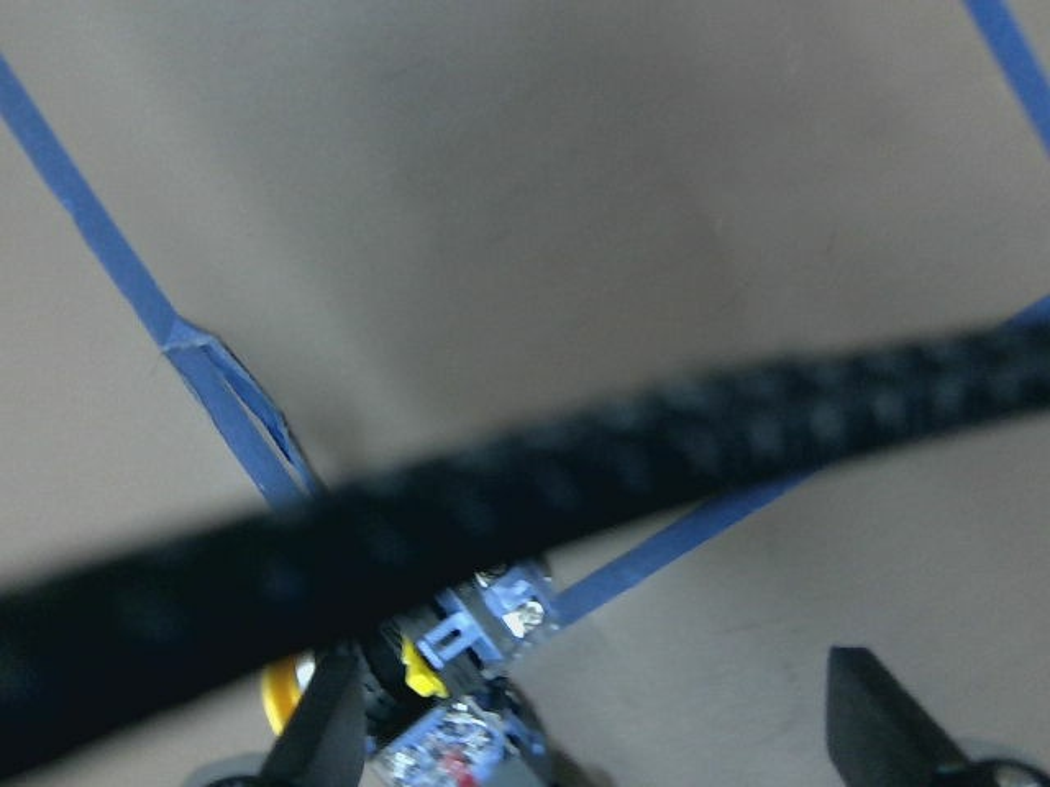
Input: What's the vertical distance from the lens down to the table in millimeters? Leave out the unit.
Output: 221
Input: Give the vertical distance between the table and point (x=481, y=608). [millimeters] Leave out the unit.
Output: 20
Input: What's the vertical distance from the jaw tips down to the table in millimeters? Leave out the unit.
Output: 69
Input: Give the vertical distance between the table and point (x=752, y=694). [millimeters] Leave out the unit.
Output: 0
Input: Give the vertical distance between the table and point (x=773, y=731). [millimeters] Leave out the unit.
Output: 0
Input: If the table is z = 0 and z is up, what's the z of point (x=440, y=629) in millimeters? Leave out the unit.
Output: 21
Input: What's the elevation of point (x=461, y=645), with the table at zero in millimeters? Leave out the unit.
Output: 21
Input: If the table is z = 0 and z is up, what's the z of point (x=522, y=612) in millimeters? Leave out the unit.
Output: 18
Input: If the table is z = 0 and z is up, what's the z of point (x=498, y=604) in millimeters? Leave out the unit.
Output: 18
